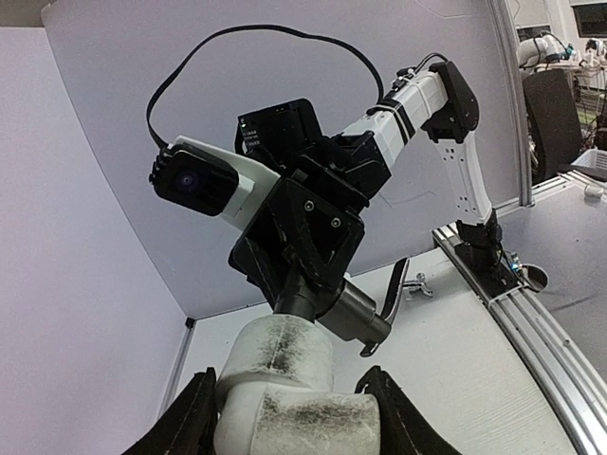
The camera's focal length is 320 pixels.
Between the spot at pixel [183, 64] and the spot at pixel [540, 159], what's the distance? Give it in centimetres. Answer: 142.7 centimetres
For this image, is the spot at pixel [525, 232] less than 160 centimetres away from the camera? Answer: yes
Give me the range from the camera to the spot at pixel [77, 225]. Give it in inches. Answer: 23.2 inches
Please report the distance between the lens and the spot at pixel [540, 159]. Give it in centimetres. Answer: 113.2 centimetres
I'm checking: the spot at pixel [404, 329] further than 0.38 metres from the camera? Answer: yes
